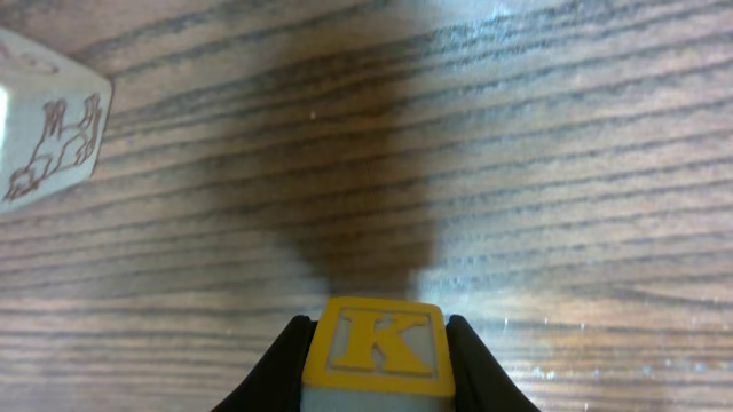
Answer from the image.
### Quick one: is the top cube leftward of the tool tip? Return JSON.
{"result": true}

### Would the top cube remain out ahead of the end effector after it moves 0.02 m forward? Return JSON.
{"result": false}

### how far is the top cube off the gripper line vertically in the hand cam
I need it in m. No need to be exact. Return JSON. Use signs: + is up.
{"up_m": 0.06}

